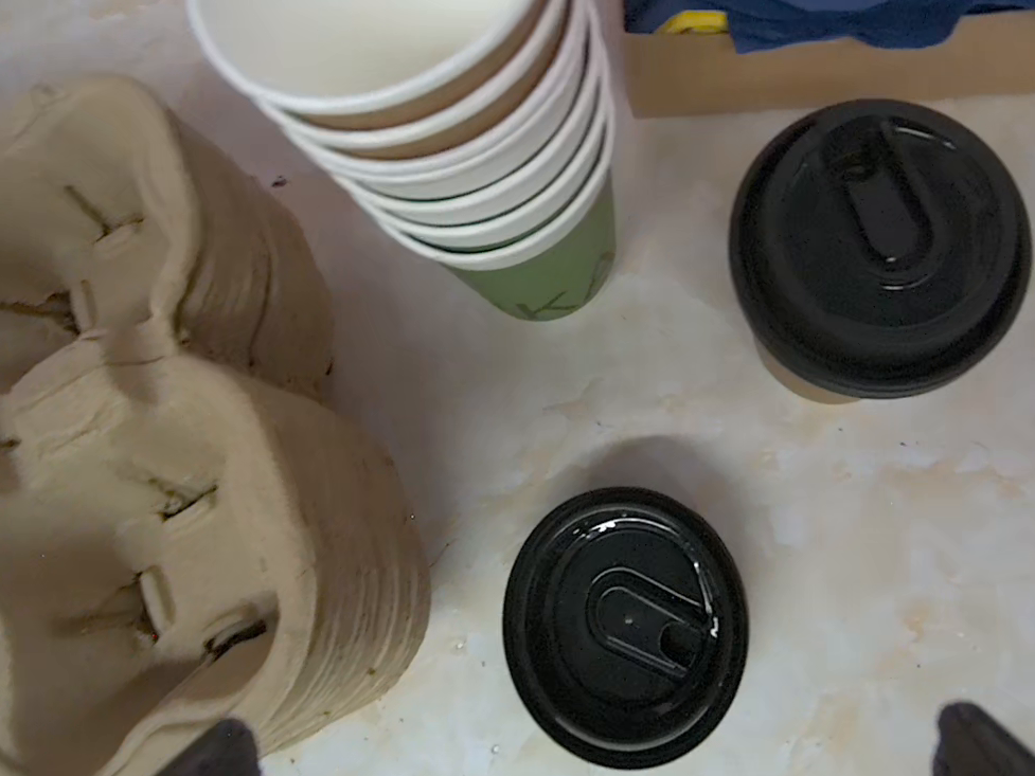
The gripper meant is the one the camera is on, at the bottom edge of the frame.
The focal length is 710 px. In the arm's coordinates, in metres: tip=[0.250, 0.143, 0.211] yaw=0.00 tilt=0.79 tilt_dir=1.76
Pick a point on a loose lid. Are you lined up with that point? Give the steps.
Loose lid: at (624, 623)
Going straight down, the gripper lands at: (692, 654)
Error right in the picture ≈ -0.027 m
Error up in the picture ≈ 0.010 m
Picture right, in the arm's axes = (cos(yaw), sin(yaw)) = (cos(0.00), sin(0.00)) = (1.000, 0.000)
Picture up, in the arm's axes = (-sin(yaw), cos(yaw)) = (0.000, 1.000)
Move = error right * picture right + error up * picture up = -0.027 * (1.000, 0.000) + 0.010 * (0.000, 1.000) = (-0.027, 0.010) m
Goal = tip + move = (0.250, 0.143) + (-0.027, 0.010) = (0.223, 0.153) m
Length of the move = sqrt((-0.027)^2 + 0.010^2) = 0.029 m
Lined up (within 0.02 m)? 0.029 >= 0.02, so no
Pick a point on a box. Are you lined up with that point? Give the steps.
Box: at (873, 72)
Going straight down, the gripper lands at: (692, 654)
Error right in the picture ≈ 0.085 m
Error up in the picture ≈ 0.220 m
Picture right, in the arm's axes = (cos(yaw), sin(yaw)) = (cos(0.00), sin(0.00)) = (1.000, 0.000)
Picture up, in the arm's axes = (-sin(yaw), cos(yaw)) = (0.000, 1.000)
Move = error right * picture right + error up * picture up = 0.085 * (1.000, 0.000) + 0.220 * (0.000, 1.000) = (0.085, 0.220) m
Goal = tip + move = (0.250, 0.143) + (0.085, 0.220) = (0.335, 0.363) m
Length of the move = sqrt(0.085^2 + 0.220^2) = 0.236 m
Lined up (within 0.02 m)? 0.236 >= 0.02, so no
